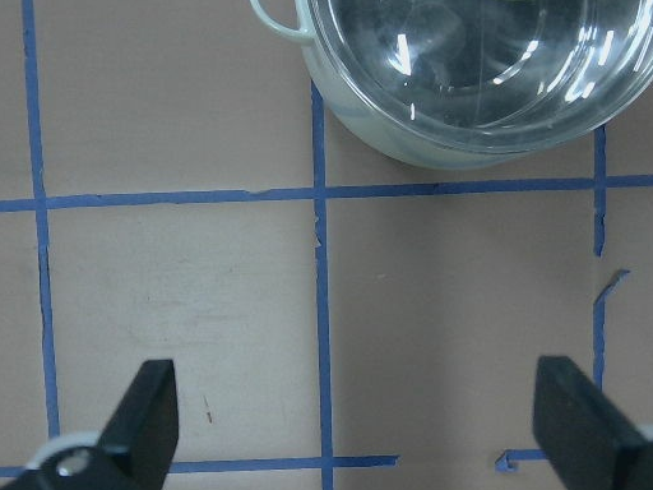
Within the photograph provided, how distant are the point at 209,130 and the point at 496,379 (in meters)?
0.323

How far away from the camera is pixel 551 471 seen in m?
0.514

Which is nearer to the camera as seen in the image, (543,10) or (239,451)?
(543,10)

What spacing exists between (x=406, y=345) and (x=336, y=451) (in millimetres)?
108

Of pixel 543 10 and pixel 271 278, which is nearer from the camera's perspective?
pixel 543 10

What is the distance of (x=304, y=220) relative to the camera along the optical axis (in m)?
0.503

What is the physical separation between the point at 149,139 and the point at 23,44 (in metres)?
0.135

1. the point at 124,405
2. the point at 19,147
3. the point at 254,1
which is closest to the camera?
the point at 124,405

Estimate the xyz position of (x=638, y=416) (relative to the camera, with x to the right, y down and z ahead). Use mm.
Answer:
(266, 147, 517)

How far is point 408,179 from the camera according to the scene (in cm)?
50.6

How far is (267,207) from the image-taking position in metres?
0.501

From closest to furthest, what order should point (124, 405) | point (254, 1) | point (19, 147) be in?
point (124, 405) → point (254, 1) → point (19, 147)

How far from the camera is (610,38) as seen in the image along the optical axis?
38.0cm

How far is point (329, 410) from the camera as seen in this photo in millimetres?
505

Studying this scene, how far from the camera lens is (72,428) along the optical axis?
19.57 inches

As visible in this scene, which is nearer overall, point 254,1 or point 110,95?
point 254,1

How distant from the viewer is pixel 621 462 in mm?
109

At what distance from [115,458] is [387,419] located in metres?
0.426

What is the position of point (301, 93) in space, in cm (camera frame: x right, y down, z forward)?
(-2.1, -12.9, 50.1)

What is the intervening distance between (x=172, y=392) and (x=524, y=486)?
460 millimetres

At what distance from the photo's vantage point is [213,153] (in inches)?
19.62

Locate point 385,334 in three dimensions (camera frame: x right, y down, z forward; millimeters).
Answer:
(50, 76, 506)

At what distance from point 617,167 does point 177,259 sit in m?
0.384
